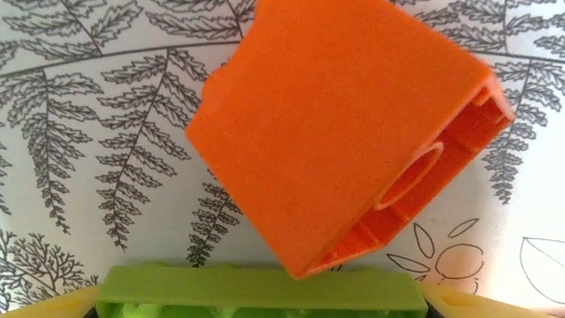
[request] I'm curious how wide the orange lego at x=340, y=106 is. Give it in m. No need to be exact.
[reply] around 0.03 m
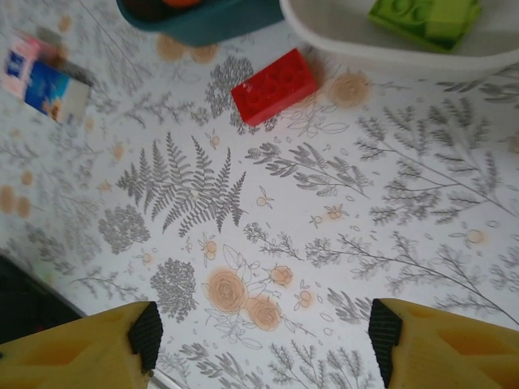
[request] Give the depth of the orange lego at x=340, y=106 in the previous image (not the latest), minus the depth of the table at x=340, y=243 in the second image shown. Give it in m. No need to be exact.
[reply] -0.20 m
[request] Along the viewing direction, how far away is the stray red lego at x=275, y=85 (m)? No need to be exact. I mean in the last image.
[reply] around 0.25 m
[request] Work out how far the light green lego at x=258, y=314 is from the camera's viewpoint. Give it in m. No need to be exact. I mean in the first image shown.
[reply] around 0.08 m
